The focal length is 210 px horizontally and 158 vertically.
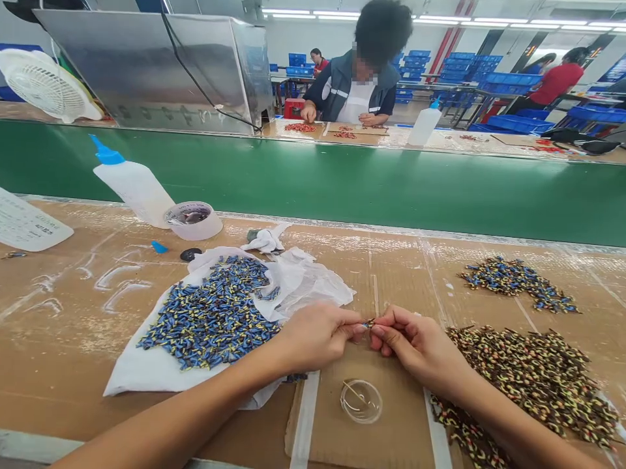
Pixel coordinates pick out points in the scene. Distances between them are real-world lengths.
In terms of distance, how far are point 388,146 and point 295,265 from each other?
88.5 centimetres

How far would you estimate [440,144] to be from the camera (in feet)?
3.00

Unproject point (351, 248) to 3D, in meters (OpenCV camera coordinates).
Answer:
(0.074, 0.035, 0.400)

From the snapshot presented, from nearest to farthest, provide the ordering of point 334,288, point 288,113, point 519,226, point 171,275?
point 334,288 < point 171,275 < point 519,226 < point 288,113

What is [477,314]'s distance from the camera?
30.2 centimetres

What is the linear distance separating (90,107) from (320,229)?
168.2 cm

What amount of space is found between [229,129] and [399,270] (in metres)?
1.09

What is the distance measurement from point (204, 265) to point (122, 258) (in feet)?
0.59

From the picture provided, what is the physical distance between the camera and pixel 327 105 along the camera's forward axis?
126.1 cm

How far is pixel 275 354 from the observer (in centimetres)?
20.5

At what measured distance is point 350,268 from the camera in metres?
0.36

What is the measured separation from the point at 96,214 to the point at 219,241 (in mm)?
364

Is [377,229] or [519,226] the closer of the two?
[377,229]

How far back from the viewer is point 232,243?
0.41 metres

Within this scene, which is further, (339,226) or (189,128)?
(189,128)

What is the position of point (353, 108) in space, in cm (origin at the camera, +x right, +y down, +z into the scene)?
(24.0, -98.8, 121.7)

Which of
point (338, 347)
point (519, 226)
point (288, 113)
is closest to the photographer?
point (338, 347)

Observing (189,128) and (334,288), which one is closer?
(334,288)

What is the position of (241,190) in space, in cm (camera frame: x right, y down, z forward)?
(-32.6, -26.6, 94.5)

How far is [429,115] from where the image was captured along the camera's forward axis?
783mm

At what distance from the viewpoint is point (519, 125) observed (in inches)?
110.03

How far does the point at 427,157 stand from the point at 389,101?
26.92 inches

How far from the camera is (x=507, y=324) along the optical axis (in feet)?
0.96
